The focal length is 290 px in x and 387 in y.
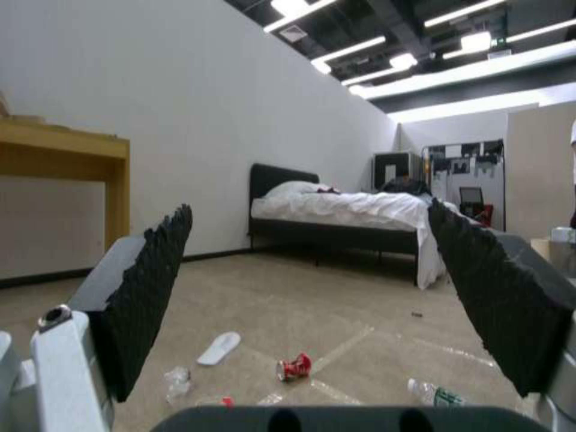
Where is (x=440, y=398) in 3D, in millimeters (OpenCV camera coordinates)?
(443, 406, 848)

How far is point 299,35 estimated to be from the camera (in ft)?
23.791

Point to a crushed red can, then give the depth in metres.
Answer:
[294,366], 1.020 metres

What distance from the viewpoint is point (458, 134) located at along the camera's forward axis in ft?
20.011

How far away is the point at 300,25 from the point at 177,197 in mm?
5466

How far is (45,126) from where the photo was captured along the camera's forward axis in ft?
5.560

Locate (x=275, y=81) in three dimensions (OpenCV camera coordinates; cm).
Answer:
(-18.9, -129.8, 379.1)

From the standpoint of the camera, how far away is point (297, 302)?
181.6 cm

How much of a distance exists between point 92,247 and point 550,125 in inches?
248.99

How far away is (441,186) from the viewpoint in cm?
542.3

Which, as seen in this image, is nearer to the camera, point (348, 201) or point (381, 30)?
point (348, 201)

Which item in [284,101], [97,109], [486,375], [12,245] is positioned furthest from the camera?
[284,101]

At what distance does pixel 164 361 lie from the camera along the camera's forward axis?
3.622 ft

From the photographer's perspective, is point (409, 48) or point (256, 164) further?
point (409, 48)

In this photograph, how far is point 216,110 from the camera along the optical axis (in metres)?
3.096

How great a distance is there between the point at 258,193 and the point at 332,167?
5.890 feet

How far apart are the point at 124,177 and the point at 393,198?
2.094 m

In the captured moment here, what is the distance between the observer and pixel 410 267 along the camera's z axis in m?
2.963
